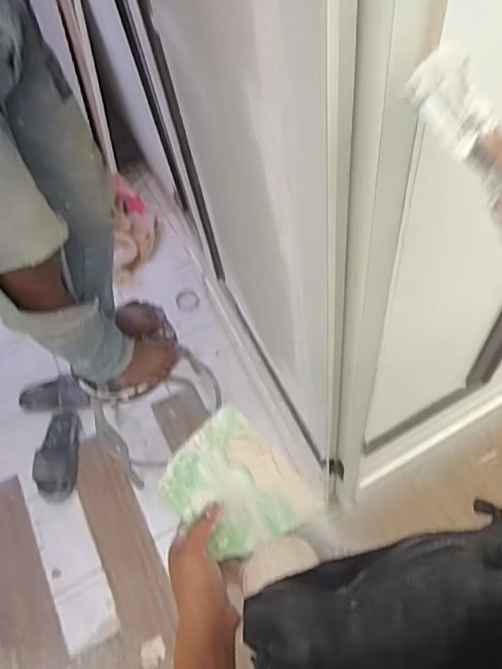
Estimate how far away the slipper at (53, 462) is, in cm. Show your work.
Edge pixels: (63, 410), (55, 502)
True size across the line of sight: about 29.3 cm
Size in pixels = sqrt((63 - 55)^2 + (502 - 410)^2) = 92 px
Focal length: about 520 px
Distance = focal length * true size / size in pixels = 520 * 29.3 / 92 = 165.6 cm
